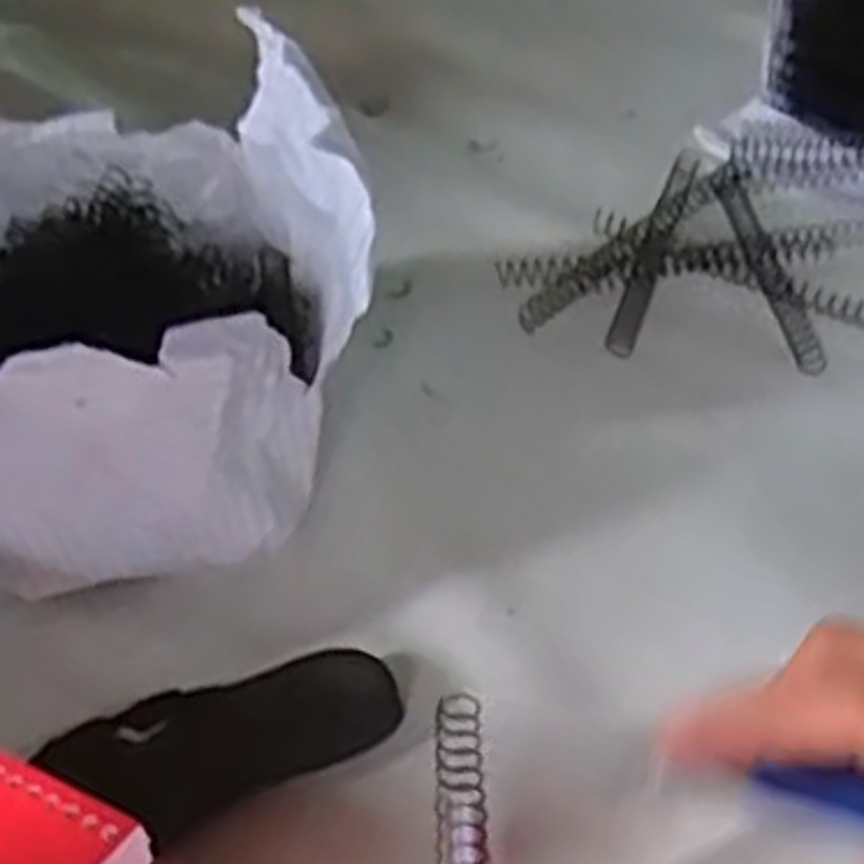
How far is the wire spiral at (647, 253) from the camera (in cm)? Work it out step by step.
Edges: (688, 148), (609, 354)
Physical size ≈ 10.2 cm
Size in pixels = √((688 − 609)² + (354 − 148)²) = 221 px
Focal length ≈ 1340 px
Depth = focal length × physical size ÷ size in pixels = 1340 × 10.2 ÷ 221 = 61.8 cm
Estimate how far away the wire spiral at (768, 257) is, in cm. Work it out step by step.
Edges: (718, 167), (819, 375)
Physical size ≈ 10.7 cm
Size in pixels = √((819 − 718)² + (375 − 167)²) = 231 px
Depth = focal length × physical size ÷ size in pixels = 1340 × 10.7 ÷ 231 = 62.1 cm
